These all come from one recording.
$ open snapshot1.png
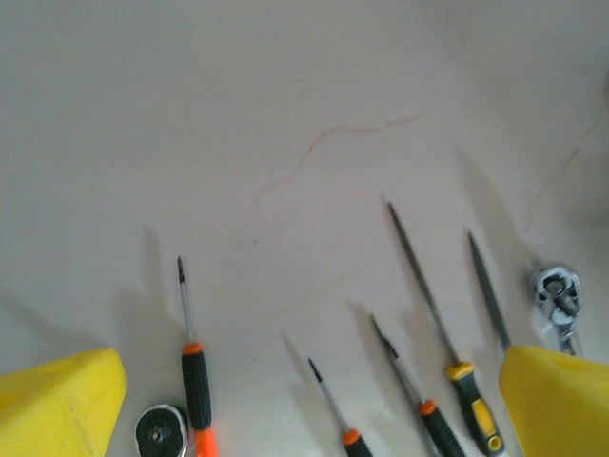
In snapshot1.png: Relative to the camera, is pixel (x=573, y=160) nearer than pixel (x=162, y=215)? no
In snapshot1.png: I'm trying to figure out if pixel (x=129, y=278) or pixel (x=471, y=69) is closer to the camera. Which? pixel (x=129, y=278)
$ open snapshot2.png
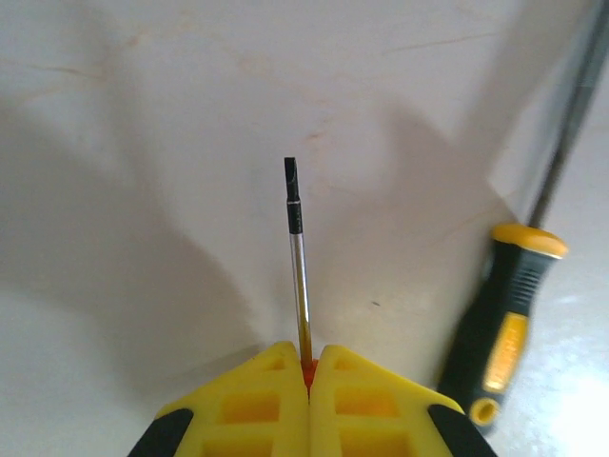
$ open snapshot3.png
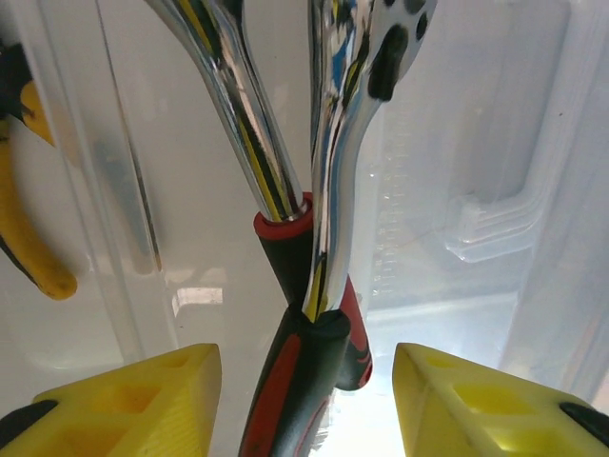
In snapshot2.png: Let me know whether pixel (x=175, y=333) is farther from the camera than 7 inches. no
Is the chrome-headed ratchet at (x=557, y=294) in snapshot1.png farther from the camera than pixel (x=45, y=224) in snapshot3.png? yes
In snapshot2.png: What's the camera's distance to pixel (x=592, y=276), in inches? 4.5 inches
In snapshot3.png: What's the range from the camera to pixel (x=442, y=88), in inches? 6.4 inches
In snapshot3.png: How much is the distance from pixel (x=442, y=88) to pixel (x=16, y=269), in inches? 8.1 inches
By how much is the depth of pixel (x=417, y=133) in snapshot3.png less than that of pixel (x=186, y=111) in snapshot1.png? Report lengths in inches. 2.1 inches
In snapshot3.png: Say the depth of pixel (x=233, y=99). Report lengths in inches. 2.8 inches
